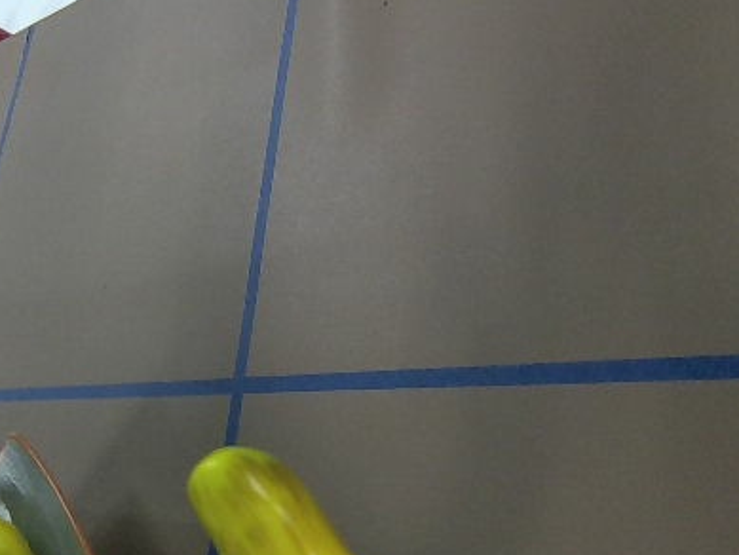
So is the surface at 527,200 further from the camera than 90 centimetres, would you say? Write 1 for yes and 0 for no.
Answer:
0
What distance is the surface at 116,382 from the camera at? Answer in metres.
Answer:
0.627 metres
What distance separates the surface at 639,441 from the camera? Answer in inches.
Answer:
15.3 inches
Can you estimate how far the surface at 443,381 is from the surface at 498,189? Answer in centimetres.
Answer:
10.5 centimetres
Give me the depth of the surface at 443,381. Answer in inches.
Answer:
18.0 inches
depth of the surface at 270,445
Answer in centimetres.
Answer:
51.7 centimetres
